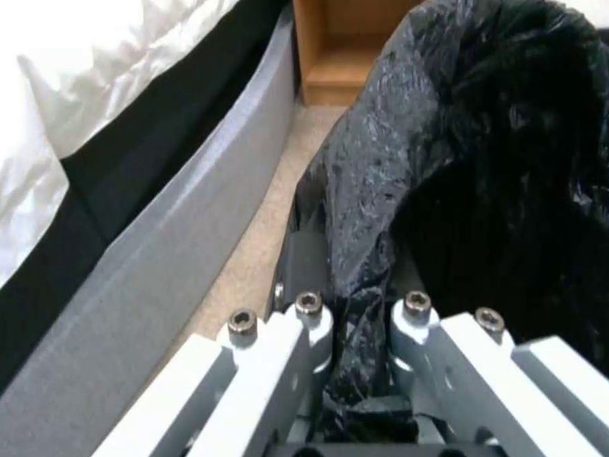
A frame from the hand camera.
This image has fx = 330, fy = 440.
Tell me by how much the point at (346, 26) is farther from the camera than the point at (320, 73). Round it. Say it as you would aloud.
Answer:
Sixteen centimetres
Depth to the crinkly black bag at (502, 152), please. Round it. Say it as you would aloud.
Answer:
Fifteen centimetres
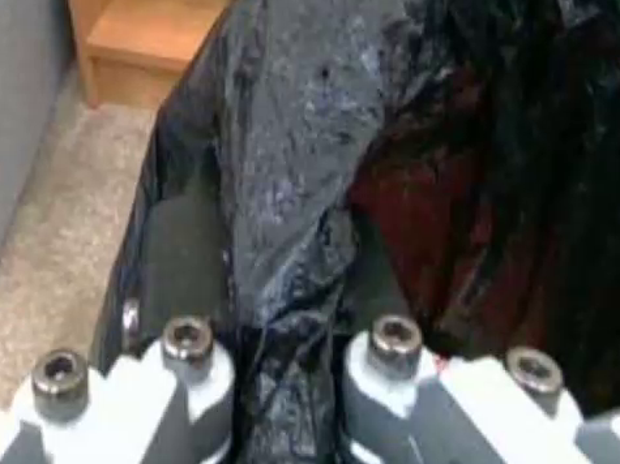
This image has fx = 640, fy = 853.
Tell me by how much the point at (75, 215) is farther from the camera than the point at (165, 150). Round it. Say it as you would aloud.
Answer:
Forty-seven centimetres
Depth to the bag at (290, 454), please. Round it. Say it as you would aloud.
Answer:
Nine centimetres
